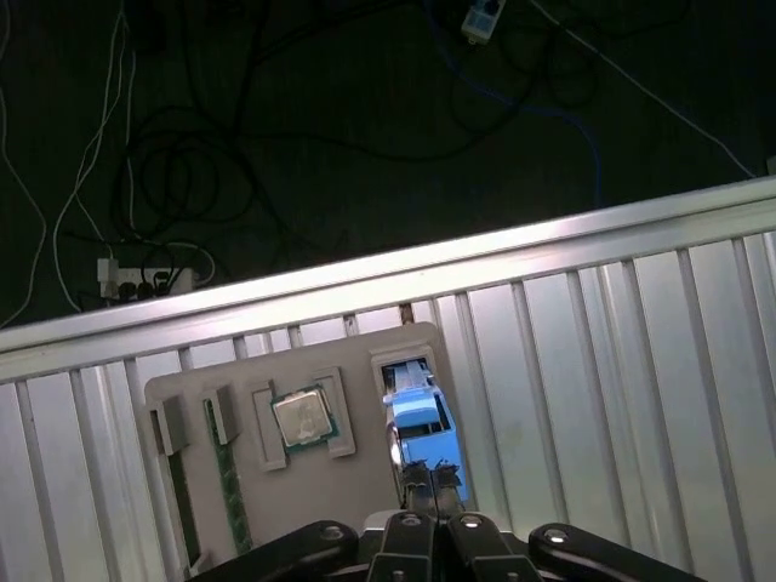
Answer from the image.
[request] Any idea how wide the processor chip is (centimeters)? A rough figure will do. Return JSON.
[reply] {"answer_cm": 3}
[request] What's the z-distance of the processor chip from the camera (centimeters)? A rough figure will do. Return JSON.
[reply] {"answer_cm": 32}
